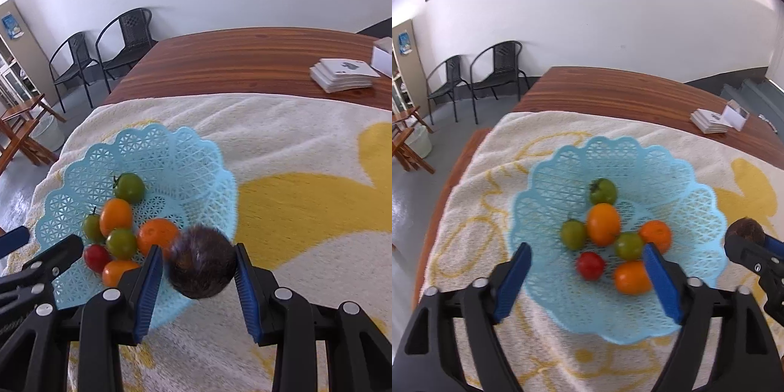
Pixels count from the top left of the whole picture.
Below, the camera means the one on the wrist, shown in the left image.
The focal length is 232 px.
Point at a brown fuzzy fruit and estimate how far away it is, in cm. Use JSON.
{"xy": [202, 267], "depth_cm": 10.2}
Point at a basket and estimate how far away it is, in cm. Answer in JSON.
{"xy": [162, 154], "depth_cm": 25.3}
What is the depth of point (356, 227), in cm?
17.7
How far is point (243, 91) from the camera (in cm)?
33.5
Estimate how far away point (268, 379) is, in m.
0.128
